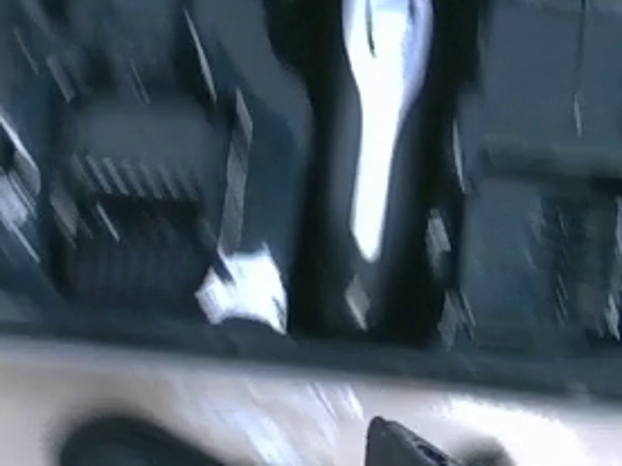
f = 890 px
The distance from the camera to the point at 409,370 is 25.0 centimetres.
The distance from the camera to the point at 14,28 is 24.8 centimetres.
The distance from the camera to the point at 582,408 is 25.7 centimetres.
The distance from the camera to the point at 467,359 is 25.5 centimetres.
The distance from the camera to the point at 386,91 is 26.4 centimetres.
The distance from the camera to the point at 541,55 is 28.1 centimetres.
